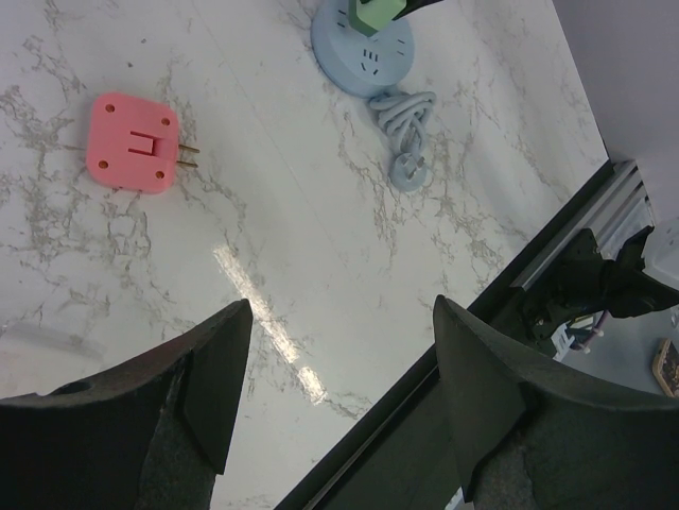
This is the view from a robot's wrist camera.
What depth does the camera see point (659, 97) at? 63.6 cm
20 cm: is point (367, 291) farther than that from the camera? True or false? True
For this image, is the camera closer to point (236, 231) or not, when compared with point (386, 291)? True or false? True
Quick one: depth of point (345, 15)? 37.2 cm
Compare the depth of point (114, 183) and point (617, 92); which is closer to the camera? Point (114, 183)
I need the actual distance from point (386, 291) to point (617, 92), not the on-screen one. 56.3 cm
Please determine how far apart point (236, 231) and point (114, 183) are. 9.5 cm
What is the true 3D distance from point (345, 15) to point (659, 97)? 55.3 cm
